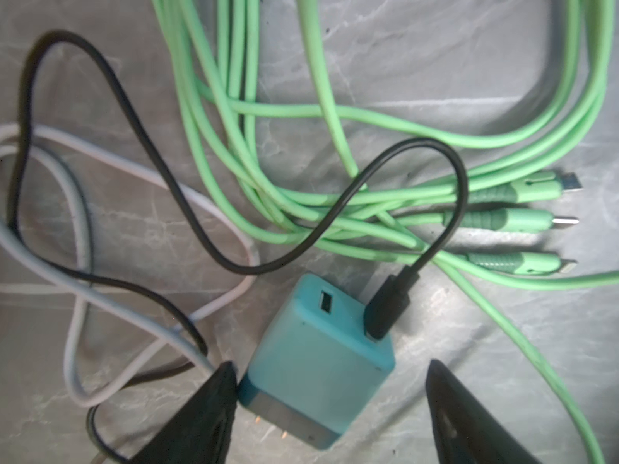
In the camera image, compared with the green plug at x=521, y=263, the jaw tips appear lower.
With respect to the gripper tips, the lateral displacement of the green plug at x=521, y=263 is 67 mm right.
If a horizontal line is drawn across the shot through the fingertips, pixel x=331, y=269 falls above it.
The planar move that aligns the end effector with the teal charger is 4 mm left and 12 mm up.
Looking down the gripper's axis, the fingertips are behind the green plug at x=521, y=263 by 14 mm.
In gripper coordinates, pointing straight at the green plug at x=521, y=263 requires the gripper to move up.
